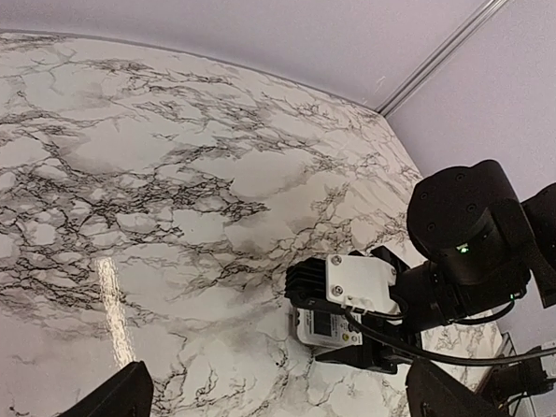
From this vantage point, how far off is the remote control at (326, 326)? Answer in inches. 12.0 in
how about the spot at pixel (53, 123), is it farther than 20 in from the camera nope
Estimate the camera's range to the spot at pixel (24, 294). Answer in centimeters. 18.5 cm
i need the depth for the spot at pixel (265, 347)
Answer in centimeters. 28.2 cm
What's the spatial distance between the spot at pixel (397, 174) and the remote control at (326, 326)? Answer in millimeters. 481 mm
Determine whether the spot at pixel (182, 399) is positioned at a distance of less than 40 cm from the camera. yep
